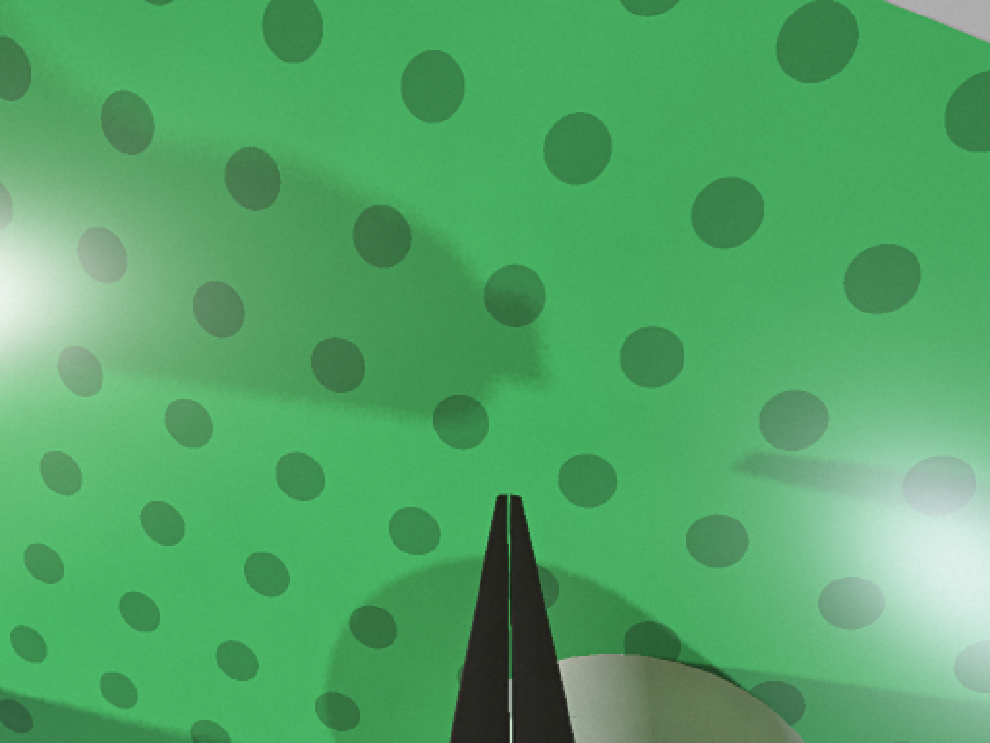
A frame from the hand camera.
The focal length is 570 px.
How far are the gripper fingertips from the point at (159,407)?

around 4.4 inches

Which way is the point at (296,264) from the gripper, left or right?

left

From the jaws, how far left or right is the point at (381,4)?

1.2 inches left

Along the tool's pointing axis, how far past the tip is the point at (296,264)?

around 2.0 inches

How much further along its pointing direction must the tool tip go to reach the level of the point at (381,4)?

around 2.7 inches

